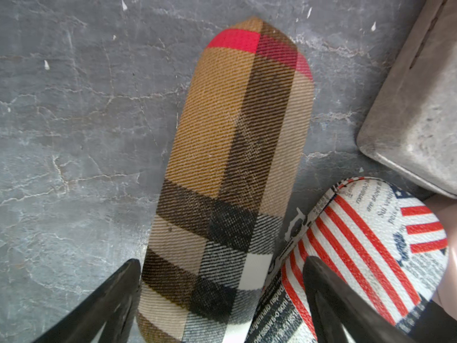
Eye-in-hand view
Between the brown plaid case at pixel (231,178) and the flag-print case at pixel (364,237), the end effector is closest to the brown plaid case.
